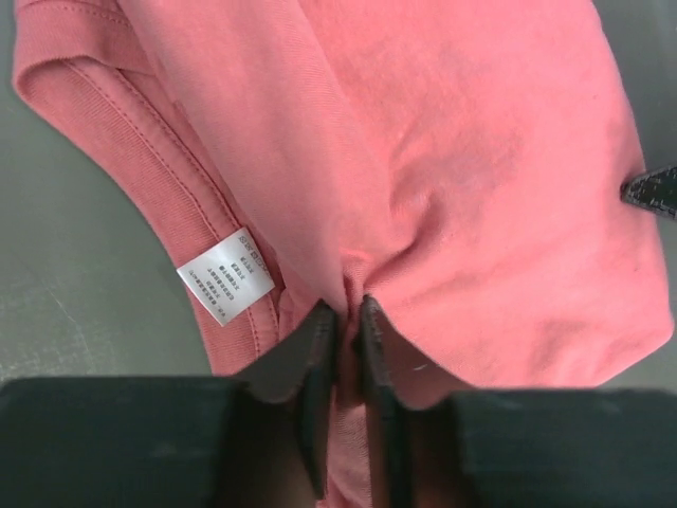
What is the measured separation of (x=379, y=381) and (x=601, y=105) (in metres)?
0.168

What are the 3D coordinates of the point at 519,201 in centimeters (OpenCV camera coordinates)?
(6.9, -2.1, 16.2)

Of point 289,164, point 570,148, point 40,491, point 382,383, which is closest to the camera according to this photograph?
point 40,491

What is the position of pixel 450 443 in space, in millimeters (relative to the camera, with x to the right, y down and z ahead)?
(8, 15, 32)

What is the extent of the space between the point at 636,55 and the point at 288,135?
0.239m

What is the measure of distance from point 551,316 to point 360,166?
0.110m

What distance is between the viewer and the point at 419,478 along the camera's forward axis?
4.5 centimetres

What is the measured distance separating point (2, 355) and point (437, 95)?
0.176m

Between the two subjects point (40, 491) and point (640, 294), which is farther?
point (640, 294)

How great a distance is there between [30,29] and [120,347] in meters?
0.110

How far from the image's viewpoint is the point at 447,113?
0.497ft

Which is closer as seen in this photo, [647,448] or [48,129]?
[647,448]

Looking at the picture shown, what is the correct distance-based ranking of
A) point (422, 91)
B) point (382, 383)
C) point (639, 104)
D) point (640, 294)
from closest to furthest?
point (382, 383) → point (422, 91) → point (640, 294) → point (639, 104)

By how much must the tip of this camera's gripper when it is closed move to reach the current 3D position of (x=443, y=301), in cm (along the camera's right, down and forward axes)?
(3.7, -0.2, 0.7)

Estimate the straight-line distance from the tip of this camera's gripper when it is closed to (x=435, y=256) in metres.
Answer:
0.037

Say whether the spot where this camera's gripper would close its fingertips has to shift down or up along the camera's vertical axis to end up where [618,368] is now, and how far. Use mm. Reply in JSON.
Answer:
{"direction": "down", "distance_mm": 35}

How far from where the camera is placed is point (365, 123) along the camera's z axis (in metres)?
0.144

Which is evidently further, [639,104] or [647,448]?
[639,104]

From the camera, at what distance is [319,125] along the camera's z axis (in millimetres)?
128

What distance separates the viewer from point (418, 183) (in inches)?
5.89

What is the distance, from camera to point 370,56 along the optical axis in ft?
0.470

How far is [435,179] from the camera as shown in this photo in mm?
151

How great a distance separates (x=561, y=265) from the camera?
17.7cm

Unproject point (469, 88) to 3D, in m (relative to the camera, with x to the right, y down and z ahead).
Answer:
(0.047, -0.062, 0.153)

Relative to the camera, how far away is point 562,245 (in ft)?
0.578

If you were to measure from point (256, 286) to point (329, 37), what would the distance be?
0.304 feet

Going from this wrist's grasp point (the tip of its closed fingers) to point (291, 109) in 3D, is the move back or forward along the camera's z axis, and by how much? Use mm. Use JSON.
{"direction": "back", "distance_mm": 24}
